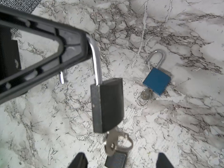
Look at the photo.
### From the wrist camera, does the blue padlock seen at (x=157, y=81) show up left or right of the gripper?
Right.

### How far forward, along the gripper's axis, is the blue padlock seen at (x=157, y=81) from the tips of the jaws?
Approx. 17.2 centimeters.

